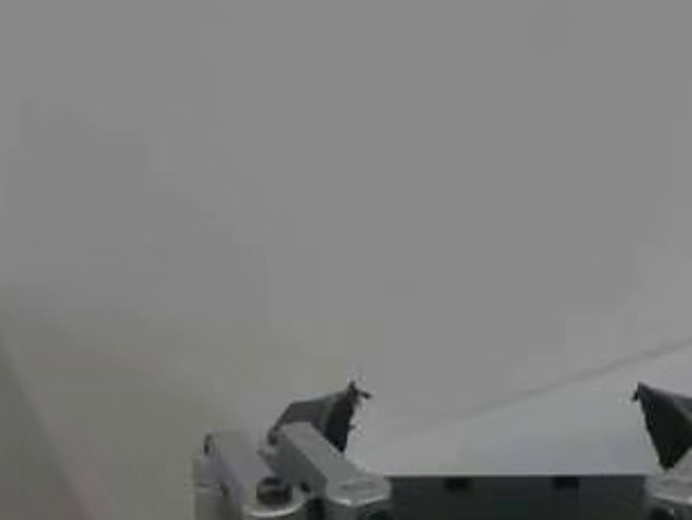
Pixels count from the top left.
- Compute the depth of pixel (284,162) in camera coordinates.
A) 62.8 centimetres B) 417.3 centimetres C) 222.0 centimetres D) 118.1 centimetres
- A
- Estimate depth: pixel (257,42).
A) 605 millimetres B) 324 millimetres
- A
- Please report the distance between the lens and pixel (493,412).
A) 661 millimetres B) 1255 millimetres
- A
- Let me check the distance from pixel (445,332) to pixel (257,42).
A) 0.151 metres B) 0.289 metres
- B
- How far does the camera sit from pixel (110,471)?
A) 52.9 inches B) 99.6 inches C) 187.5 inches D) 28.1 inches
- D
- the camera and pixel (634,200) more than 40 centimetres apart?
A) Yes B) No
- A
